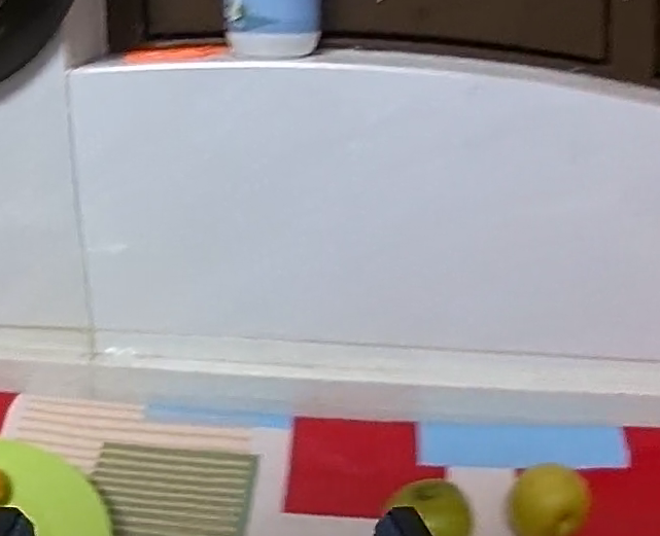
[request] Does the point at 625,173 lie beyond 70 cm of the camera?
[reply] no
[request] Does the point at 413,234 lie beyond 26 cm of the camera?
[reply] yes
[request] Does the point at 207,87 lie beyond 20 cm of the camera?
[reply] yes
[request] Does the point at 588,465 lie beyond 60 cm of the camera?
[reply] no
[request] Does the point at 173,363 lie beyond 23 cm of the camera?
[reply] yes
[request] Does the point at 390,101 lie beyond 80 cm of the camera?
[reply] no
